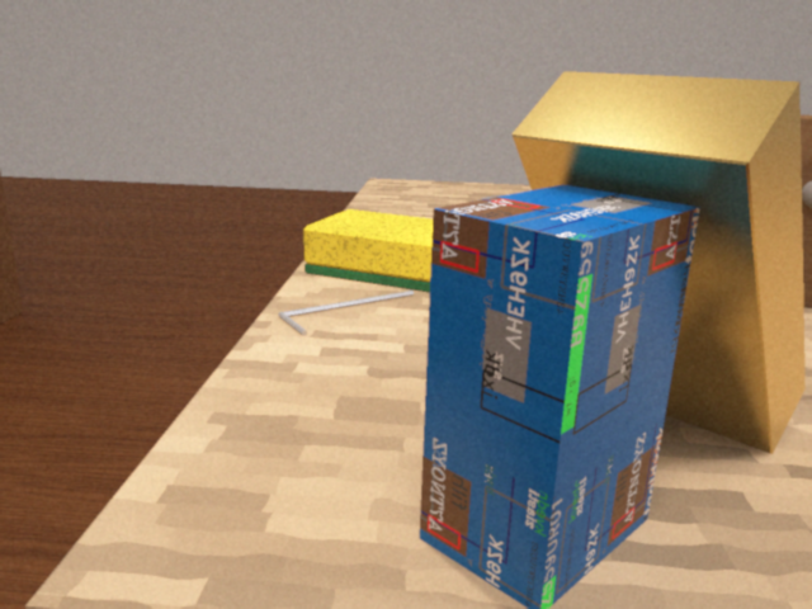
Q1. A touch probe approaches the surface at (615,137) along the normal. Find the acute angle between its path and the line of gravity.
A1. 36°

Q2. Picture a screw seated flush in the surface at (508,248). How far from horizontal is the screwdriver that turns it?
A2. 0°

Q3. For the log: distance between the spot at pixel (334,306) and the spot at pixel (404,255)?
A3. 55 millimeters

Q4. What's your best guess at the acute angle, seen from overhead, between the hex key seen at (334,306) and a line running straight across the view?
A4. 32°

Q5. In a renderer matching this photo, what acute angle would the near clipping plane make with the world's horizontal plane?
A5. 71°

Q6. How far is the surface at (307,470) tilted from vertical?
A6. 90°

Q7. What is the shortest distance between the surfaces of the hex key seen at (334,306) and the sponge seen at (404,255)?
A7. 7 millimeters

